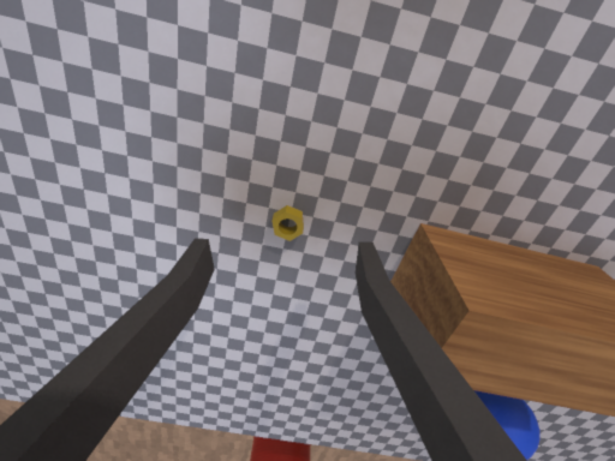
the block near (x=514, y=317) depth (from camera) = 10 centimeters
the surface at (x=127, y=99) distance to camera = 12 centimeters
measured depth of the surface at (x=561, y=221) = 14 centimeters
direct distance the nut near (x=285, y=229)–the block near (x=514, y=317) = 9 centimeters
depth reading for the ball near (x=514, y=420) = 17 centimeters
